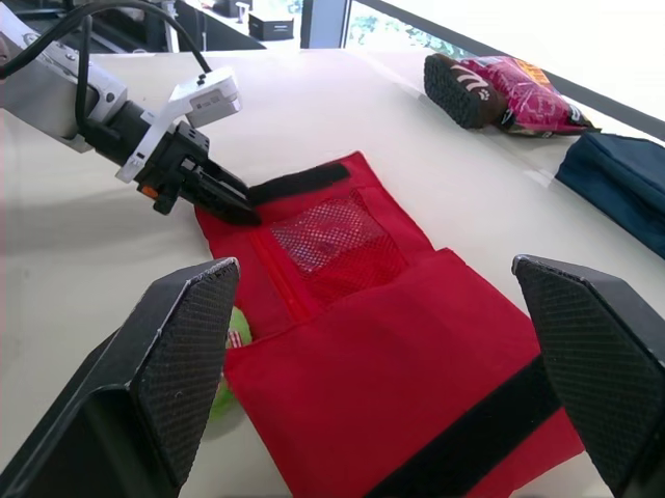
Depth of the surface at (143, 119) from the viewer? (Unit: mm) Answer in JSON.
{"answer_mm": 309}
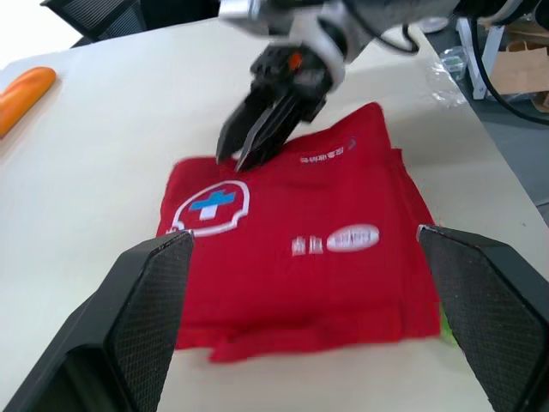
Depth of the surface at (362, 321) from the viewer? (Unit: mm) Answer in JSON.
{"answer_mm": 187}
